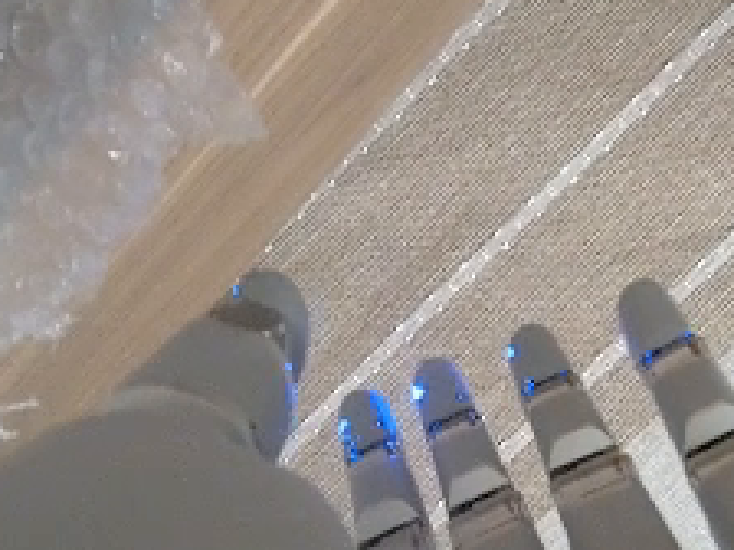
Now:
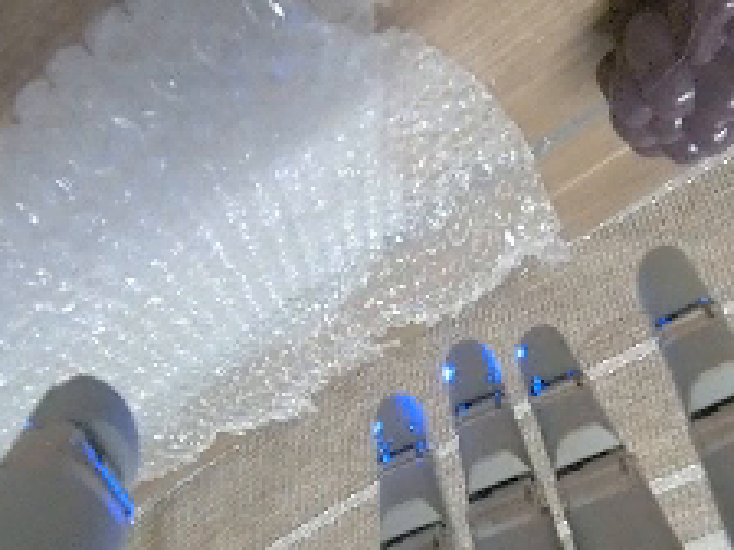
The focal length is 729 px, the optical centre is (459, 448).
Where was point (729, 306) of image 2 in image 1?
[520, 217]
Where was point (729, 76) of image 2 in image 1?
out of view
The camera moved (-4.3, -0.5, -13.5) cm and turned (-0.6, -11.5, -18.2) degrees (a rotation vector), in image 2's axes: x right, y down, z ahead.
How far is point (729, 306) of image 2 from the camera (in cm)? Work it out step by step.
Match in image 1: (520, 217)
Lens distortion: small, but non-square pixels can throw off triangulation
Depth ~ 61.1 cm
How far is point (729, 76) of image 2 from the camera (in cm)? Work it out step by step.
Match in image 1: out of view, so can't triangulate
Depth ~ 24.6 cm
